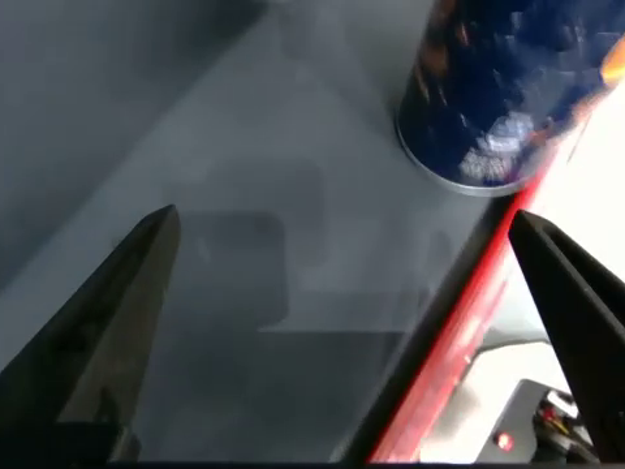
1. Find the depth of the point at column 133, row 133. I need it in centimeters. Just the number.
19.7
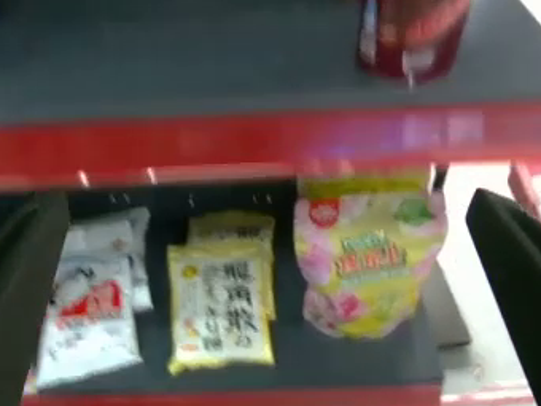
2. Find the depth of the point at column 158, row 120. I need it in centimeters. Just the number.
33.6
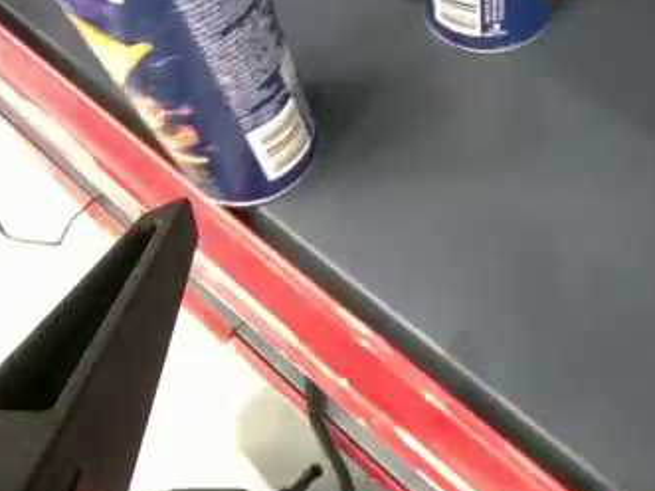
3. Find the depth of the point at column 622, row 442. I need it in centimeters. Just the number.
21.2
